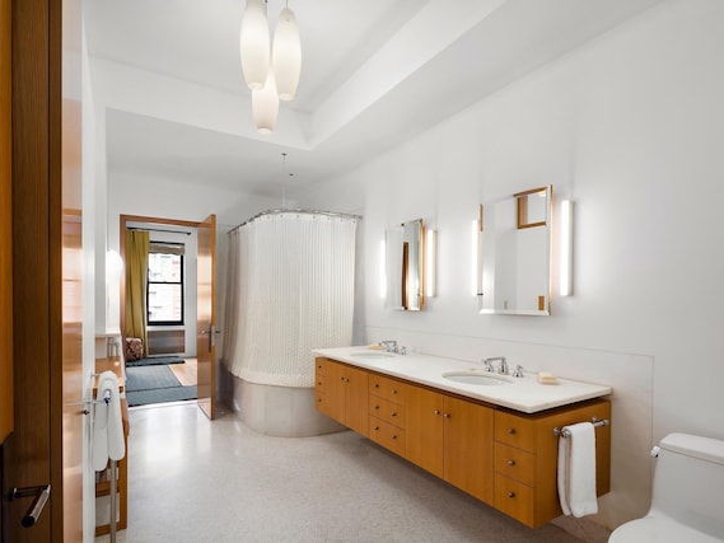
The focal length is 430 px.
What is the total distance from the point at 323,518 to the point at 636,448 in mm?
1724

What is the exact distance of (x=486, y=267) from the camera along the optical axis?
285cm

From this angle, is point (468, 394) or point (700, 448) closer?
point (700, 448)

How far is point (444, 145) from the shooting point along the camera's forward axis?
3.28 m

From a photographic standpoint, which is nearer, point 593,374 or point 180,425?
point 593,374

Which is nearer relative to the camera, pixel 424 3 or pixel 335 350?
pixel 424 3

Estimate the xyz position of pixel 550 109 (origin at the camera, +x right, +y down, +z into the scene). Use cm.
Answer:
(110, -95, 250)

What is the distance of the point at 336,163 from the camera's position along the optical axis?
14.2 ft

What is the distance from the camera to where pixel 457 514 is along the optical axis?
2555 millimetres

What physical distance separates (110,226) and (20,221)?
14.7ft

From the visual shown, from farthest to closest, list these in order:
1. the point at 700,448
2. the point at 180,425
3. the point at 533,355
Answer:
the point at 180,425
the point at 533,355
the point at 700,448

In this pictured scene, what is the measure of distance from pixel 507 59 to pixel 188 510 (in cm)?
328

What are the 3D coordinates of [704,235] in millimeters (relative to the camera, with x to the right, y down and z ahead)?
(1496, -156, 1867)

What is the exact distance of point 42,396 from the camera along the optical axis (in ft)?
2.66

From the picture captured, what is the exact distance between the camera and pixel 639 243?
2084 mm

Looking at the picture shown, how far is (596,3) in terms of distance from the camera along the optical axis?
6.55ft

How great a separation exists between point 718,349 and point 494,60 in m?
1.83

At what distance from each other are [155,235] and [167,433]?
5.63 metres

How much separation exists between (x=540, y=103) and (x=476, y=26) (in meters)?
0.68

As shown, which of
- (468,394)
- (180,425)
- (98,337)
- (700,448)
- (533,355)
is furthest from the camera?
(180,425)

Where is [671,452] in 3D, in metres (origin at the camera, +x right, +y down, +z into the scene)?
(1.26, 0.74, 1.75)

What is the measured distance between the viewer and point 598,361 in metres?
2.23

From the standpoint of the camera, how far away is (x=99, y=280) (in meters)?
3.25
